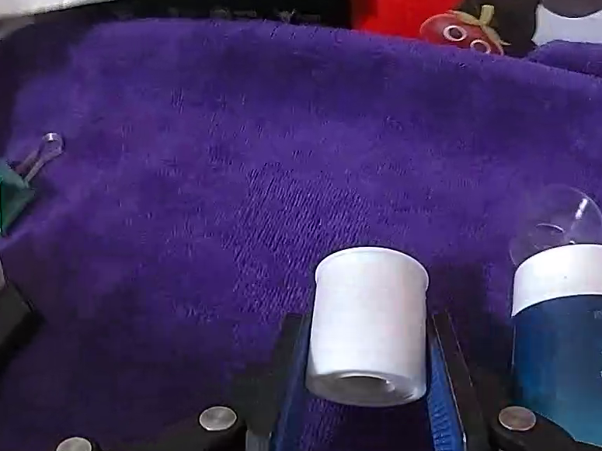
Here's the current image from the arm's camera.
Input: A bar sliding in from the left side of the image would reach which one last, the blue bottle seen at x=578, y=345 or the white cap seen at x=370, y=335?
Output: the blue bottle
Input: Claim one: the blue bottle seen at x=578, y=345 sits left of the white cap seen at x=370, y=335. Claim two: the blue bottle seen at x=578, y=345 sits right of the white cap seen at x=370, y=335. Which claim is false, the second claim or the first claim?
Output: the first claim
